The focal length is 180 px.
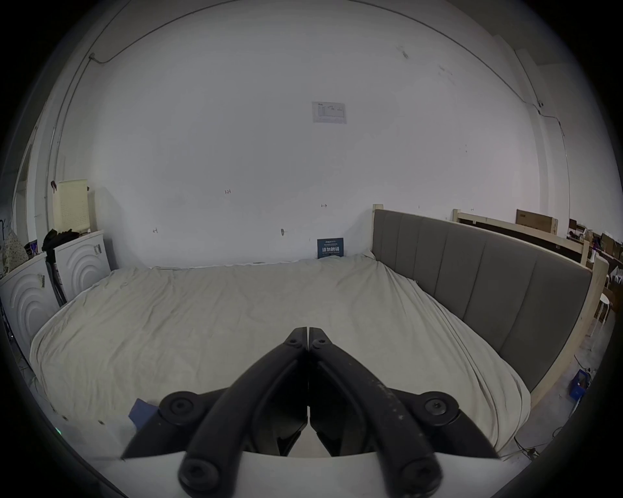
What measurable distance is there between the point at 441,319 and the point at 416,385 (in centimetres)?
24.0

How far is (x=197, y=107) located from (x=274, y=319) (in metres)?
1.394

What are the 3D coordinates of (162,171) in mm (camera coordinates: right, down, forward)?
(-1043, -547, 931)

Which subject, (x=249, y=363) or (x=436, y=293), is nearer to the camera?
(x=249, y=363)

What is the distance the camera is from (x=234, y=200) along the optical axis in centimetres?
107.1

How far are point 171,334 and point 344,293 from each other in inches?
25.22

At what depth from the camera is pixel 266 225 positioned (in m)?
1.138

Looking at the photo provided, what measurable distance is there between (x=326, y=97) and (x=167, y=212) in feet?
4.415

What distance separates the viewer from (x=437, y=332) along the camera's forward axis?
40.6cm

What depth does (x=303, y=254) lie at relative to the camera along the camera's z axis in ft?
3.984

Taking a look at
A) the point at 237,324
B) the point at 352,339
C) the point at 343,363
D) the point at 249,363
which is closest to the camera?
the point at 343,363

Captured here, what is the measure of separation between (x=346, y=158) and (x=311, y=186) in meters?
0.303

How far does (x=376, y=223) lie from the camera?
1075 mm

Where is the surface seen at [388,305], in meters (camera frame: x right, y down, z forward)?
(0.264, 0.193, 0.581)

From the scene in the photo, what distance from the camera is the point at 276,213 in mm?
1128

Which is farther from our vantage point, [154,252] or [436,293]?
[154,252]

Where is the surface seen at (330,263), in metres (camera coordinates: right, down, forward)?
(0.109, 0.079, 1.063)

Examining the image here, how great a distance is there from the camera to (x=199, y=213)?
3.465 ft

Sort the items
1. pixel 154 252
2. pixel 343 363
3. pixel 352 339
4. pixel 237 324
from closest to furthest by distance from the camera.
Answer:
pixel 343 363
pixel 352 339
pixel 237 324
pixel 154 252

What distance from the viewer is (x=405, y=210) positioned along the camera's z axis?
1219 millimetres

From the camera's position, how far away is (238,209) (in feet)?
3.572

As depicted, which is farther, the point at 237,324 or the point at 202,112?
the point at 202,112

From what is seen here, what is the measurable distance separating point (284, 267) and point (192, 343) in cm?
66.2
